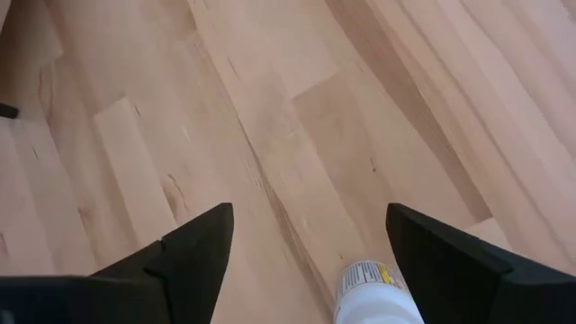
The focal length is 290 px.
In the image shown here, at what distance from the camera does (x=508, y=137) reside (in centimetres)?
21.2

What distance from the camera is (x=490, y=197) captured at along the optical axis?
0.211m

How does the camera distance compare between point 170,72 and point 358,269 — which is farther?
point 170,72

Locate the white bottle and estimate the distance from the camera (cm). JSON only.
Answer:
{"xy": [373, 292], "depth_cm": 16.0}

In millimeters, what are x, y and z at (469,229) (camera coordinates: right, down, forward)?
(134, 48, 212)

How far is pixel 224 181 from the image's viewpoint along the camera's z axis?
9.93 inches

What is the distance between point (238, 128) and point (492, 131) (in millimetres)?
199

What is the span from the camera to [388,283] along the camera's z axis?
0.171m

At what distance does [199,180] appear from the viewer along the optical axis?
25.7cm

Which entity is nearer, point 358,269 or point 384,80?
point 358,269

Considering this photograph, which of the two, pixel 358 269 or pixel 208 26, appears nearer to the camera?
pixel 358 269

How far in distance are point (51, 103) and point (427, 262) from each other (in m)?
0.365

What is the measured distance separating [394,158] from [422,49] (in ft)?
0.293

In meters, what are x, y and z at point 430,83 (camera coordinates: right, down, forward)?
(0.112, -0.063, 0.226)

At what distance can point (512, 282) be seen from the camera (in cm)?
5.6

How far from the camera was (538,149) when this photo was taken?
0.208 m

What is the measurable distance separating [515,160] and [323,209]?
0.144m

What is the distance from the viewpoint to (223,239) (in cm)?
9.2
